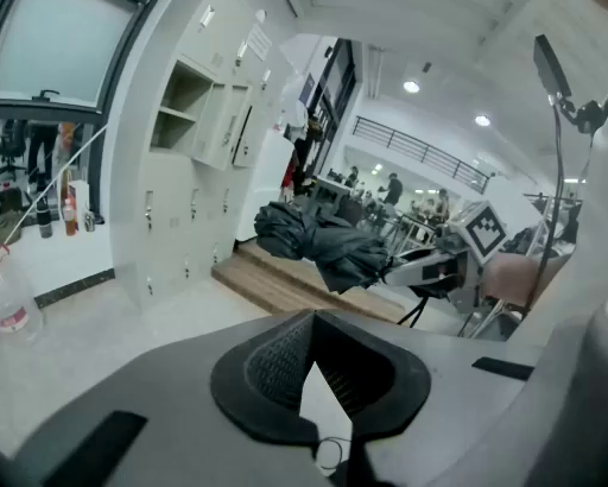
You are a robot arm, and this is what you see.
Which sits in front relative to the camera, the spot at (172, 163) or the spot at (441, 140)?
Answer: spot at (172, 163)
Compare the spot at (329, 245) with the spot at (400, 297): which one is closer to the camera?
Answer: spot at (329, 245)
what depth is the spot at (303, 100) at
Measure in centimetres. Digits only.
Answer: 224
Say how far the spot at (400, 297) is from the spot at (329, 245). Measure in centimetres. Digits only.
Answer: 224
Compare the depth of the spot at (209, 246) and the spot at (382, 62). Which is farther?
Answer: spot at (382, 62)
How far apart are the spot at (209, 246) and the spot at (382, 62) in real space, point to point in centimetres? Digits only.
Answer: 653
